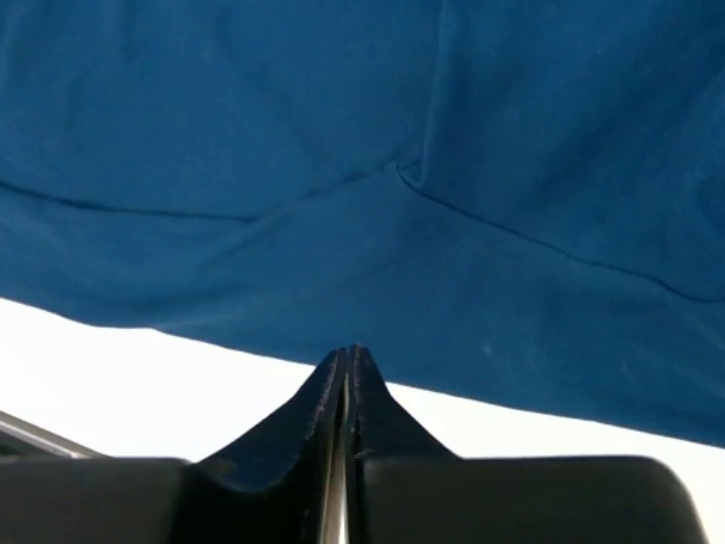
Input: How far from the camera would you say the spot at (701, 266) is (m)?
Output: 0.195
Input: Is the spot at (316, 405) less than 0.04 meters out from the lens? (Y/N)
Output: N.
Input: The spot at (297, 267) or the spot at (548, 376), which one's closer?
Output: spot at (548, 376)
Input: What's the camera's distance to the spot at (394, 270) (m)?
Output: 0.258
